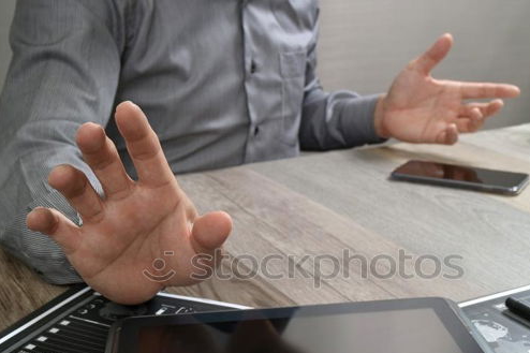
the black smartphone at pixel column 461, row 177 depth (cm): 106.1
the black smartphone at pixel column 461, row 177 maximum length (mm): 129
